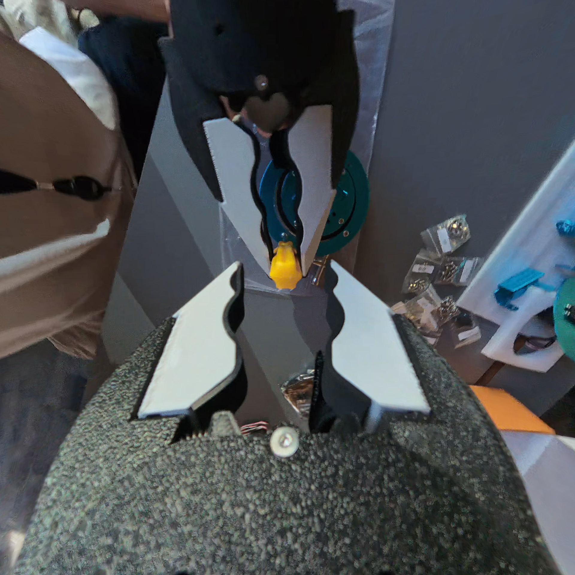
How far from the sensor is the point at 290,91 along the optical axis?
0.122 m

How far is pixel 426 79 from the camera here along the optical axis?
253 mm

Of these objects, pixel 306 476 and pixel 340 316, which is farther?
pixel 340 316

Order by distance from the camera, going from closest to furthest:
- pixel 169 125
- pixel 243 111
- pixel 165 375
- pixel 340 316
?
pixel 165 375
pixel 340 316
pixel 243 111
pixel 169 125

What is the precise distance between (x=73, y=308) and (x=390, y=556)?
460 millimetres

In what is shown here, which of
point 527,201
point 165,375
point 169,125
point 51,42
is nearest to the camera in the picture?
point 165,375

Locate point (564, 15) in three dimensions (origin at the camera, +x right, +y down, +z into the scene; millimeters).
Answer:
(275, -270, 240)

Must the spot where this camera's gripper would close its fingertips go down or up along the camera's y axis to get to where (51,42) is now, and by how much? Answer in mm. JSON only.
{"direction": "up", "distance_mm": 323}

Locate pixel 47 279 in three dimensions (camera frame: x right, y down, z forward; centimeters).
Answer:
(-30.4, -1.0, 30.6)

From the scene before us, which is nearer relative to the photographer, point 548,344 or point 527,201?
point 527,201

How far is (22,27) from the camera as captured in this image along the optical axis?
0.384 m

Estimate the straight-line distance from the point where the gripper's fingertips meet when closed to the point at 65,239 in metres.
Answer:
0.321

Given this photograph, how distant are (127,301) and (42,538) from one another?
12.98 inches

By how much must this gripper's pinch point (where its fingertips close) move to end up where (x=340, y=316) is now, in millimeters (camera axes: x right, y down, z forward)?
(22, 26, -58)

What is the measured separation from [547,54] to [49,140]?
0.544m

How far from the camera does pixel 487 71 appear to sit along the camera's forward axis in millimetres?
253

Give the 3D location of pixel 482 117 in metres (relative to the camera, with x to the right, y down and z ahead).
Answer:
(0.217, -0.189, 0.269)

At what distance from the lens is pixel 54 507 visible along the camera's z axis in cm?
4.6

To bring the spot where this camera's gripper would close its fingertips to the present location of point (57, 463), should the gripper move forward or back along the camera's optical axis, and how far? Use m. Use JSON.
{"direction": "back", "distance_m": 0.099}

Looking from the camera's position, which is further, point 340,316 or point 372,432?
point 340,316

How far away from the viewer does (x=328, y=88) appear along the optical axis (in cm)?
11.9

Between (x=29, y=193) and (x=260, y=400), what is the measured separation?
15.75 inches

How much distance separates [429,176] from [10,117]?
1.479 feet

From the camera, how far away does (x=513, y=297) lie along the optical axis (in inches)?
13.64

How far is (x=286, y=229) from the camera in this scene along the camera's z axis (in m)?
0.261

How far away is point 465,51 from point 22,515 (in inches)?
118.28

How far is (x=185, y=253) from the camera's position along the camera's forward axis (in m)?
0.305
